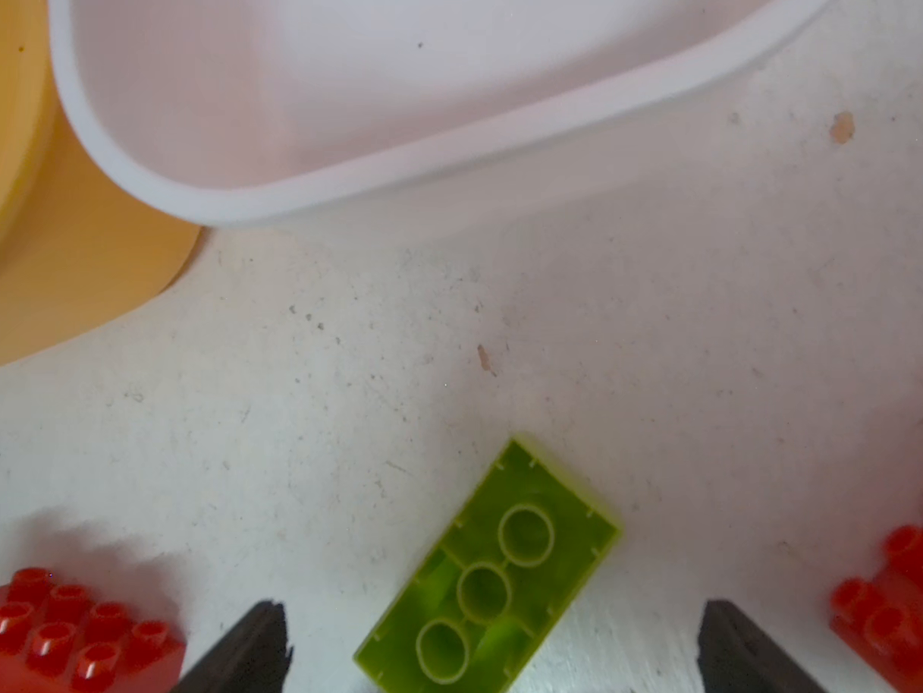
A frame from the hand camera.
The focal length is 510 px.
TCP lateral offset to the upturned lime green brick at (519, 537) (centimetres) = right: 0.9
